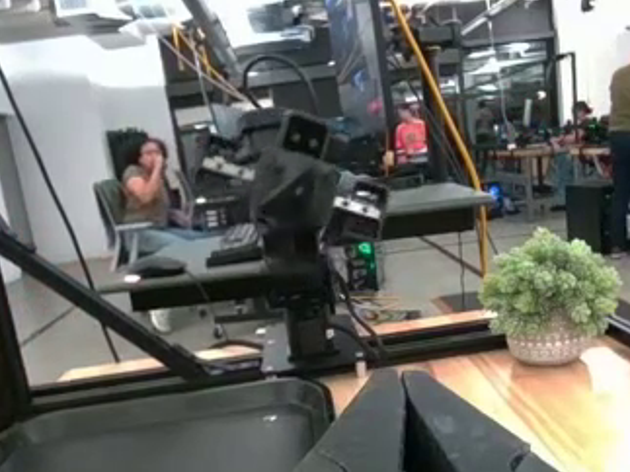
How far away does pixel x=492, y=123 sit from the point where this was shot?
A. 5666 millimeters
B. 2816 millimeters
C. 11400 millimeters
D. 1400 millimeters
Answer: A.
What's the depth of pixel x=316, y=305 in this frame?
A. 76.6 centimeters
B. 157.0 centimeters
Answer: A.
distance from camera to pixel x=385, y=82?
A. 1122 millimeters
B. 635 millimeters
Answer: A.
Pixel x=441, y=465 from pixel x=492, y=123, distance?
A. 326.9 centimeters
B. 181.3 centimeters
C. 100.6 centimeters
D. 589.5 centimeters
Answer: D.
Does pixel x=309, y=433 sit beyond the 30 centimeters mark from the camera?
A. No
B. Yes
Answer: B.
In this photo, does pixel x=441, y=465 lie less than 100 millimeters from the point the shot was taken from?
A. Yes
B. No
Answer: A.
